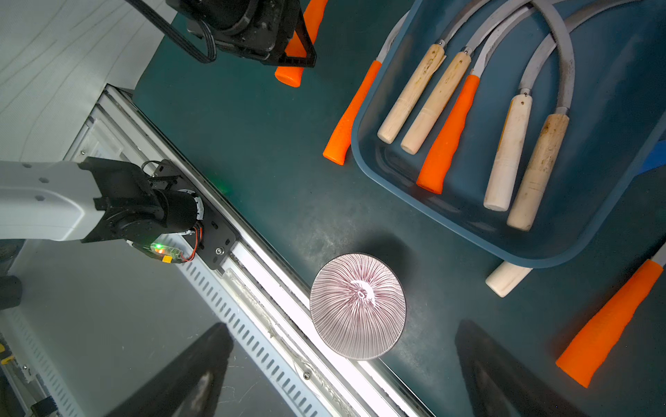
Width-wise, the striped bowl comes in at 114 mm.
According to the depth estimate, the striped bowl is 307 mm from the camera.
